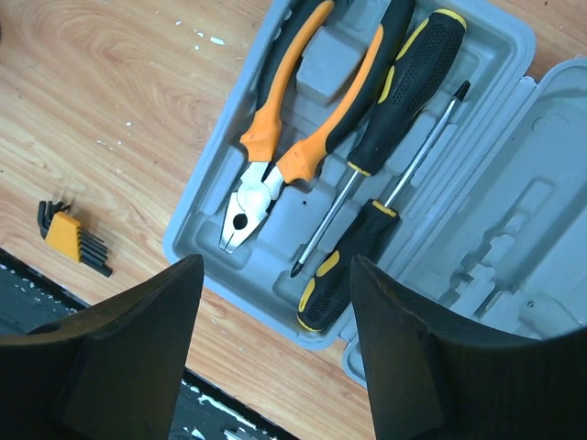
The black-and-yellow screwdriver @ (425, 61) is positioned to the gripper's right.
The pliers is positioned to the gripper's left.
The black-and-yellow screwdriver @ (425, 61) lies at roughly 16.5cm from the camera.
